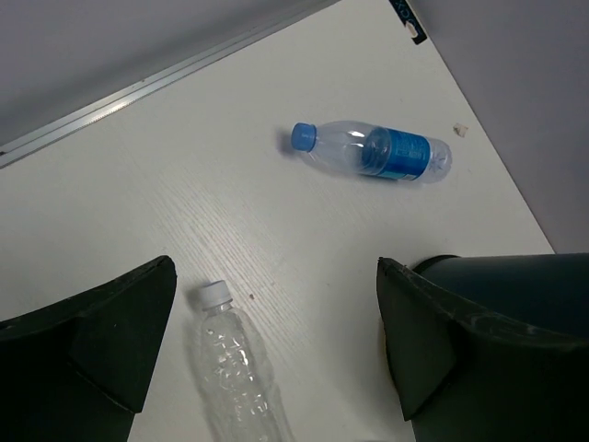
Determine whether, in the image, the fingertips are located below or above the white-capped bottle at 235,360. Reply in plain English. The fingertips appear above the white-capped bottle at 235,360 in the image.
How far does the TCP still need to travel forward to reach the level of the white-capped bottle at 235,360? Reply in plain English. The fingertips would draw level with the white-capped bottle at 235,360 after a forward move of 5.4 cm.
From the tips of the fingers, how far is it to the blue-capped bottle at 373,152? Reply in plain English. Measured at the fingertips, my distance to the blue-capped bottle at 373,152 is 33.2 cm.
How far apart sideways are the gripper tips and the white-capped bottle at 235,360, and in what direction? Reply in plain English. Seen from the wrist camera, the white-capped bottle at 235,360 is offset from the fingertips by 5.3 cm left.
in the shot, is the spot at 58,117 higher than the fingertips Yes.
